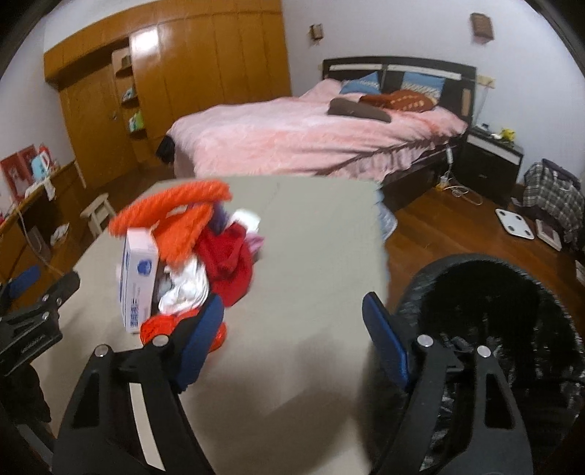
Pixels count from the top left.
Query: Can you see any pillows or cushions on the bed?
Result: Yes, there are pillows at the head of the bed.
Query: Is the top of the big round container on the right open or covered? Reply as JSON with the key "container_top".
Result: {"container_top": "open"}
Query: Tell me if the smaller red-orange wrapper seen at column 165, row 325 is farther away than the wooden floor seen at column 457, row 227. True or false?
Result: False.
Query: Distance from camera: which is greater, the red bag seen at column 230, row 263 or the spot at column 472, row 143?
Result: Farther: the spot at column 472, row 143
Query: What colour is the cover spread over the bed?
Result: Light pink
